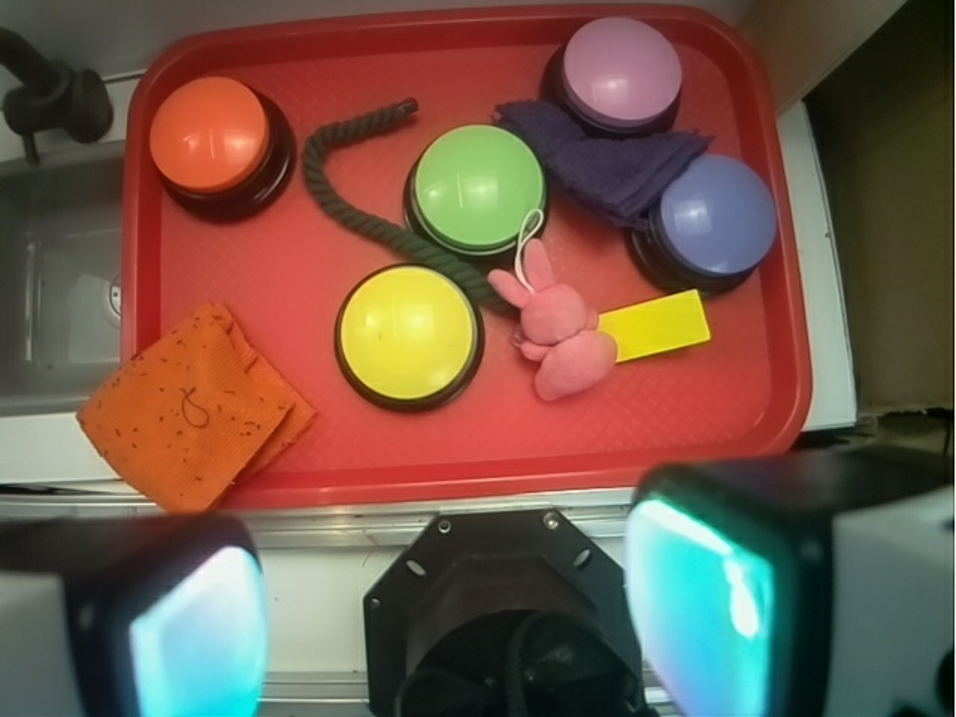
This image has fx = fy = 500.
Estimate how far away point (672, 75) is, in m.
0.273
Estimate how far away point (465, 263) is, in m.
0.279
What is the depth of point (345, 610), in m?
0.287
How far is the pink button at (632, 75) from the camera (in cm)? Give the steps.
True size ~ 7.1 cm
Edges: (559, 75), (681, 75)
Apparent size = 681 - 559 = 122 px
Depth = focal length * true size / apparent size = 500 * 7.1 / 122 = 29.1 cm
